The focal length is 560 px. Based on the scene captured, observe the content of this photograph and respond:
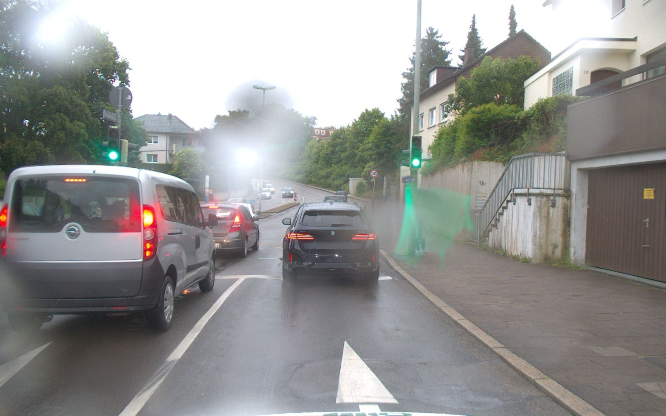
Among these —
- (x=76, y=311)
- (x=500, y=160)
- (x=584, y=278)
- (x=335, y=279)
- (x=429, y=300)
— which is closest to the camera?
(x=76, y=311)

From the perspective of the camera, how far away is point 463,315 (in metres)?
7.47

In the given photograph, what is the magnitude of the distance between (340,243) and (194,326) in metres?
3.63

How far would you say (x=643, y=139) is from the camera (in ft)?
34.5

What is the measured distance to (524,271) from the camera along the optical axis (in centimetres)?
1181

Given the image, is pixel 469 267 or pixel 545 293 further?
pixel 469 267

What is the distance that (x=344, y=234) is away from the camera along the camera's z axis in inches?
382

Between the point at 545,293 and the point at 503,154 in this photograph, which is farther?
the point at 503,154

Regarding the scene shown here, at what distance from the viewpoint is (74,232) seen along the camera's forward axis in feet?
19.4

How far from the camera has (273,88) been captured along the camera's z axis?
47016 millimetres

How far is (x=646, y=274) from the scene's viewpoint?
427 inches

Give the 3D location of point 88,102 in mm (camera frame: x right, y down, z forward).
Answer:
(-24538, -9553, 54979)

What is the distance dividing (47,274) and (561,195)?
1078 centimetres

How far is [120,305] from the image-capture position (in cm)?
584

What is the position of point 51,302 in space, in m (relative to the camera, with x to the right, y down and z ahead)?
(-2.94, 0.96, 5.73)

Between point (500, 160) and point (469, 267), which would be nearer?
point (469, 267)

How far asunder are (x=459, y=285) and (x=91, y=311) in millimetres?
6521

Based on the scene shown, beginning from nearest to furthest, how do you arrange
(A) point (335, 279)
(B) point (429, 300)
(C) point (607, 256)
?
(B) point (429, 300), (A) point (335, 279), (C) point (607, 256)

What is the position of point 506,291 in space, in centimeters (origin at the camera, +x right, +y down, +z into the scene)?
(287, 141, 954)

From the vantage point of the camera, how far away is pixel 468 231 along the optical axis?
1930 centimetres

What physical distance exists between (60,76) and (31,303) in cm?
4729

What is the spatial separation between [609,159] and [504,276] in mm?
3385

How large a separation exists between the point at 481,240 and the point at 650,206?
6955 millimetres
